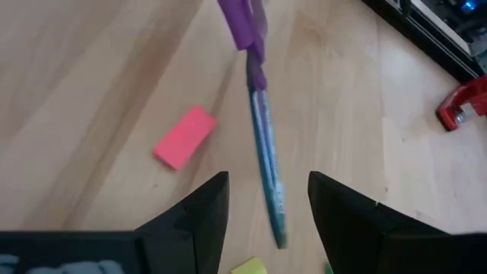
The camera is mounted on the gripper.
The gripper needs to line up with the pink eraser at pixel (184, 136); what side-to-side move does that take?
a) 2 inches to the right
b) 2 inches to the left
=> b
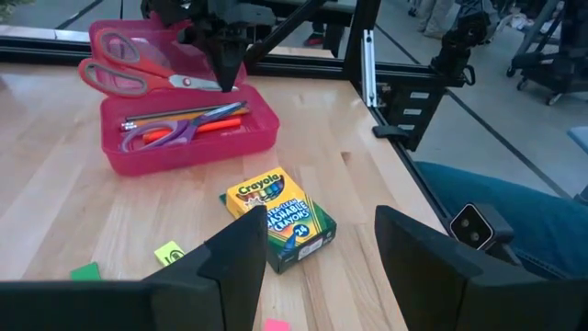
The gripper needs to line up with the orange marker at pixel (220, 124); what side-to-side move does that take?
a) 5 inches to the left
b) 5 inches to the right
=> a
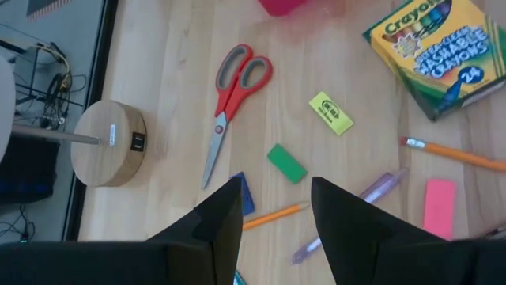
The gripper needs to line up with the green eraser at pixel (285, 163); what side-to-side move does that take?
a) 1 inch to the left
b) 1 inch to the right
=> b
